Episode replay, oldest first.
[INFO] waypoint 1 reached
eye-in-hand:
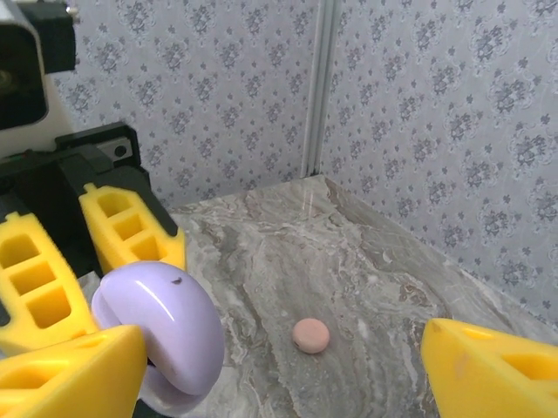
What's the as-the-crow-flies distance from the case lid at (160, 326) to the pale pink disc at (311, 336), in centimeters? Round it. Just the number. 38
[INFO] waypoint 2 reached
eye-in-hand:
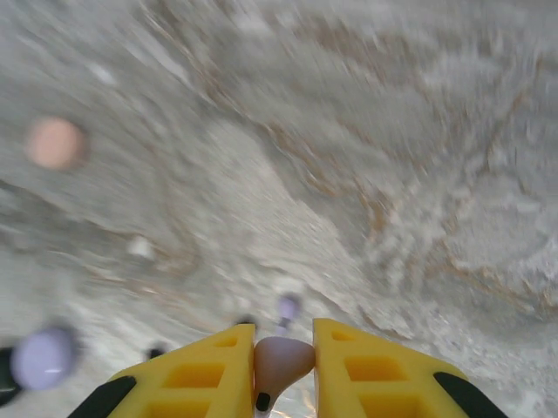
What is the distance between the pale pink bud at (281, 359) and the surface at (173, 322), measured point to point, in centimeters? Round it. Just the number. 22
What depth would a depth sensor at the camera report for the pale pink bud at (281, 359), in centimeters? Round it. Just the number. 8
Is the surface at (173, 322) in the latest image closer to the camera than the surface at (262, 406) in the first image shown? Yes
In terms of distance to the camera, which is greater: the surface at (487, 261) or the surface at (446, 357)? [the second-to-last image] surface at (487, 261)
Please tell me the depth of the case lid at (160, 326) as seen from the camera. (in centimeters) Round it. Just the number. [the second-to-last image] 9
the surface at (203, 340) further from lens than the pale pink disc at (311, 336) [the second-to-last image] No
